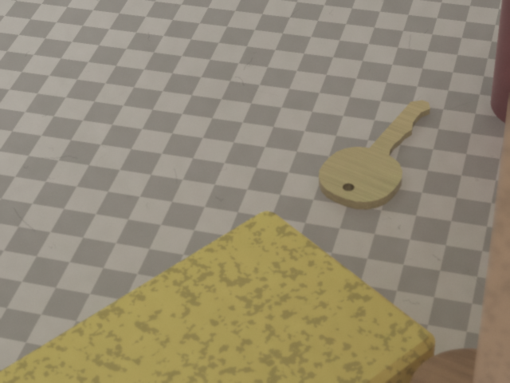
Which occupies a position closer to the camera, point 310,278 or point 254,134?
point 310,278

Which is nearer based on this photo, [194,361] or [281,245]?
[194,361]

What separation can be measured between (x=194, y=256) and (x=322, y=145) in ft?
0.33

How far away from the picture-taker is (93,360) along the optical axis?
0.31 metres

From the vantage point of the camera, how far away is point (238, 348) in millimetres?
309

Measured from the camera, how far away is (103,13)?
48.6 cm

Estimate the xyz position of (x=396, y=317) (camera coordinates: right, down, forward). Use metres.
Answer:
(0.037, 0.033, 0.314)

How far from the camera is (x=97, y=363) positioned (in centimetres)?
30.7

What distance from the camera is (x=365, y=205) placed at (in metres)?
0.39

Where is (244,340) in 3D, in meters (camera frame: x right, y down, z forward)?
(-0.003, 0.039, 0.311)

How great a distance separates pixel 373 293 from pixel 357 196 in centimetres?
7.5

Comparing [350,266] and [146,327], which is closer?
[146,327]

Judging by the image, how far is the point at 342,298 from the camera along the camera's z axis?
320 millimetres

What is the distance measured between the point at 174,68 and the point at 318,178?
0.09 metres

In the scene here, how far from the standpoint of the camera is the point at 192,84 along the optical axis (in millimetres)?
448

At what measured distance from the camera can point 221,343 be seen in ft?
1.02

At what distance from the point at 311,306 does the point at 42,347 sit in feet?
0.24
